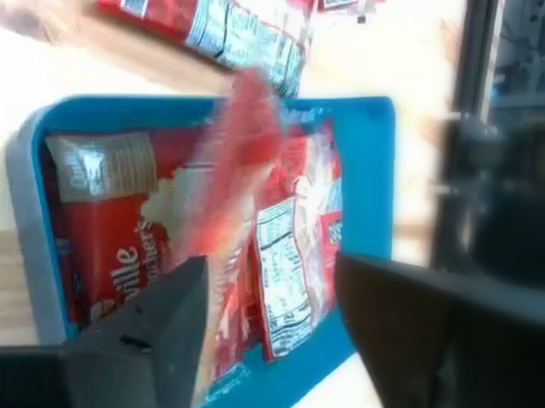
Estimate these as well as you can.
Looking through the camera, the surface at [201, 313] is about 9.4cm away.
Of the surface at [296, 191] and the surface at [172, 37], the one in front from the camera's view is the surface at [172, 37].
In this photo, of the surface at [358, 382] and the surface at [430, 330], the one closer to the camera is the surface at [430, 330].
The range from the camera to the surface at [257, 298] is 22.1cm.
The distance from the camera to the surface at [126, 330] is 6.4cm.
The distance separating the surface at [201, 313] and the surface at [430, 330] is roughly 5.3cm.
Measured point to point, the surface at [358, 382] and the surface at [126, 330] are 42.1cm apart.
